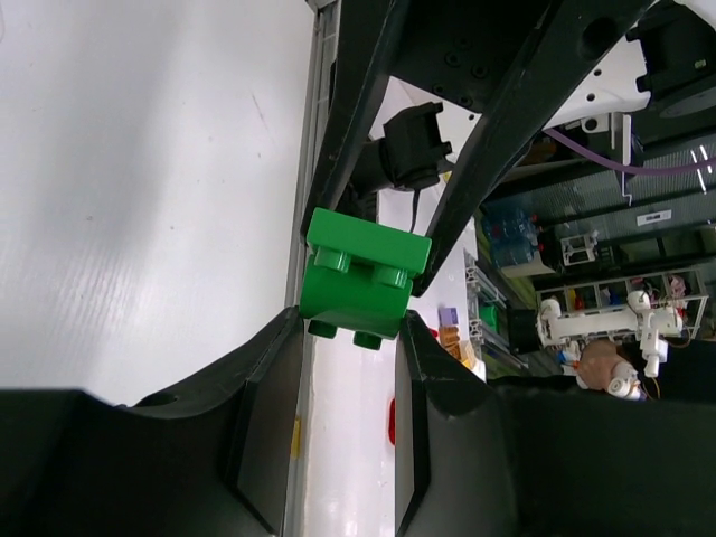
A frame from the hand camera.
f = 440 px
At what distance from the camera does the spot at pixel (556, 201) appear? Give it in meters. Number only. 4.221
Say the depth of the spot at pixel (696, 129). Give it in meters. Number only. 3.438
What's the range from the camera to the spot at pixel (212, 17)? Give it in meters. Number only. 0.423
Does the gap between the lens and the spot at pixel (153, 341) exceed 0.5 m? No.
